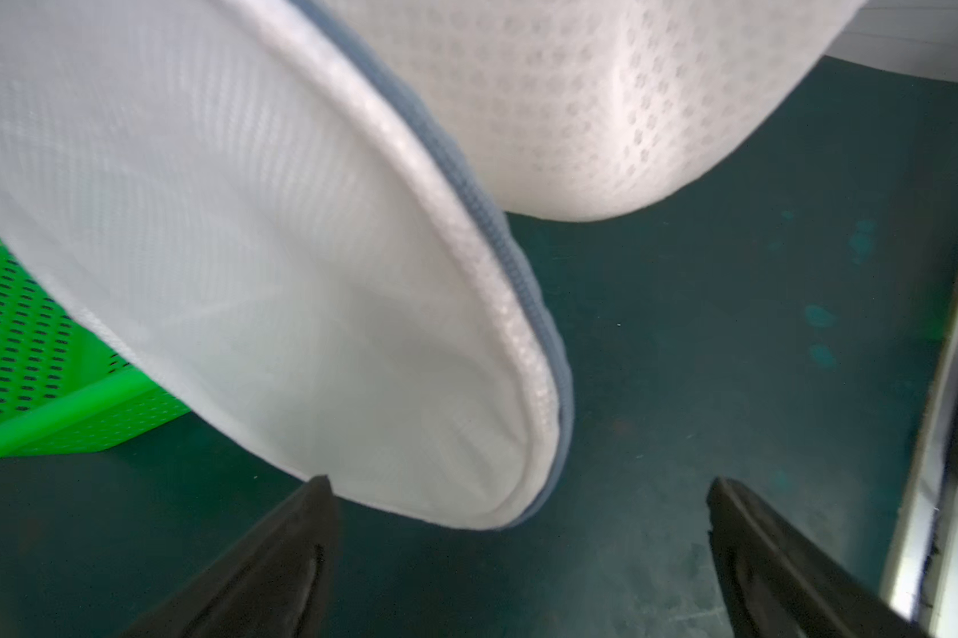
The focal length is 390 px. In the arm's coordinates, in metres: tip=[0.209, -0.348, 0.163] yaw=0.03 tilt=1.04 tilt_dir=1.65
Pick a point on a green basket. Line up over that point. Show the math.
Green basket: pixel (67, 398)
Going straight down, the gripper lands at: (547, 525)
Error right in the image: about -0.228 m
Error up in the image: about 0.048 m
Image right, in the arm's axes = (cos(yaw), sin(yaw)) = (cos(0.03), sin(0.03)) = (1.000, 0.030)
Image up, in the arm's axes = (-sin(yaw), cos(yaw)) = (-0.030, 1.000)
Move = error right * image right + error up * image up = -0.228 * (1.000, 0.030) + 0.048 * (-0.030, 1.000) = (-0.229, 0.041) m
Goal = tip + move = (0.209, -0.348) + (-0.229, 0.041) = (-0.020, -0.307) m
Distance to move = sqrt((-0.229)^2 + 0.041^2) = 0.233 m
Lined up to begin with (within 0.02 m)? 0.233 >= 0.02, so no
